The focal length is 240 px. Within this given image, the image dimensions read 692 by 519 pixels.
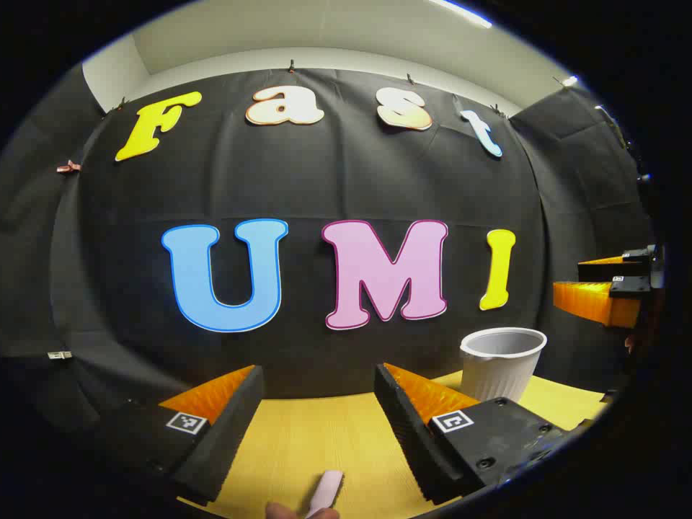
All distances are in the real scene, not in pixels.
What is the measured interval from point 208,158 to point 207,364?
63.2cm

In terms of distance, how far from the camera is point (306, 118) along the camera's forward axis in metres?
0.529

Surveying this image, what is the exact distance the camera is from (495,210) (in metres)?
0.659

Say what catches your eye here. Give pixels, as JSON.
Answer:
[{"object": "slim pale pink handle", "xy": [325, 491]}]

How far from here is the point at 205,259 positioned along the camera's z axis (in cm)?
46.6

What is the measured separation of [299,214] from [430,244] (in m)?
0.353

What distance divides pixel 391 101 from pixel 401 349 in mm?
881

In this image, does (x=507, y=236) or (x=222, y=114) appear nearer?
(x=222, y=114)

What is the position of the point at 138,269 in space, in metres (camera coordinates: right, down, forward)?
(-0.535, 0.028, 0.421)

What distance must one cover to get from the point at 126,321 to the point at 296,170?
67.8cm

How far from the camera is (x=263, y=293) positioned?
1.634ft

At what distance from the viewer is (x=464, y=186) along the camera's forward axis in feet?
2.075

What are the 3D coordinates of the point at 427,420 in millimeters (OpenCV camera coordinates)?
(36, 71, 66)

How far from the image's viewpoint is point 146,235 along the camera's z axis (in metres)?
0.428

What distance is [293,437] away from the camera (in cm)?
39.4

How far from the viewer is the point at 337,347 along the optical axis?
0.554 metres

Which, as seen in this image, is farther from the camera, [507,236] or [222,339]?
[507,236]
